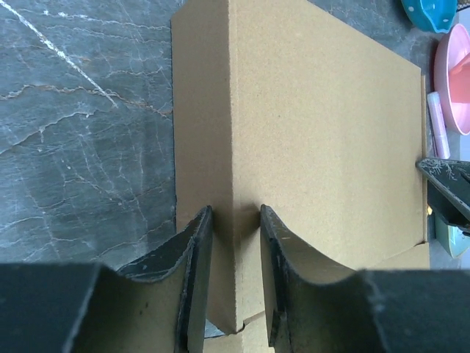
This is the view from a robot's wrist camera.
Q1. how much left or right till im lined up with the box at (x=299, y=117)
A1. Right: 3.7 centimetres

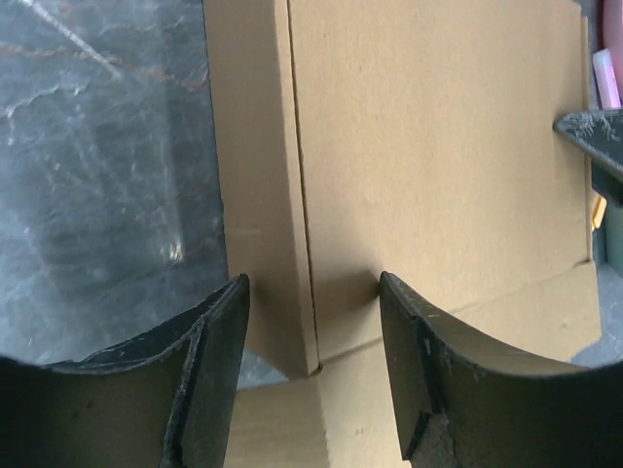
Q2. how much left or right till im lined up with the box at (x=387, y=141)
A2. Right: 3.0 centimetres

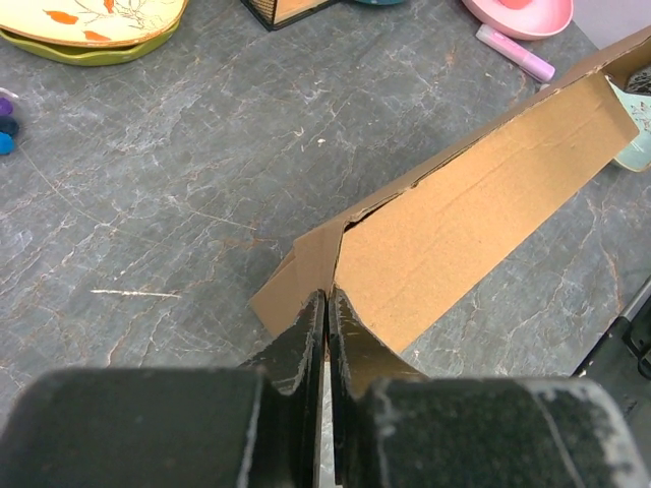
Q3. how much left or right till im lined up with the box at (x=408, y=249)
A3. Right: 3.8 centimetres

